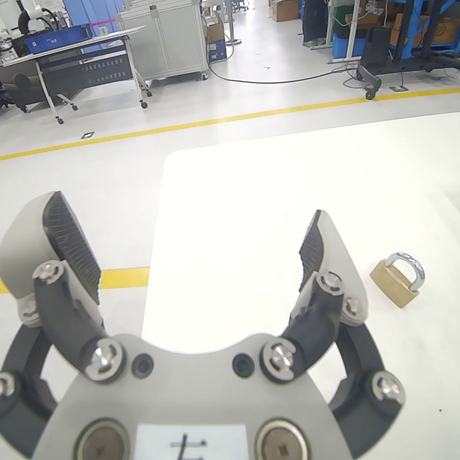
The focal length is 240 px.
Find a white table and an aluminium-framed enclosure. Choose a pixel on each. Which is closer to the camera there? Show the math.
White table: at (288, 187), depth ≈ 40.3 cm
Aluminium-framed enclosure: at (168, 37), depth ≈ 281.8 cm
Compare the depths: 40.3 < 281.8
Closer: white table
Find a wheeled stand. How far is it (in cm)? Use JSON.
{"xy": [428, 69], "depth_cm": 198.4}
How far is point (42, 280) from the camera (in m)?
0.070
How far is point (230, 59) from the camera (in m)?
3.560
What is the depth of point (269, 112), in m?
2.131
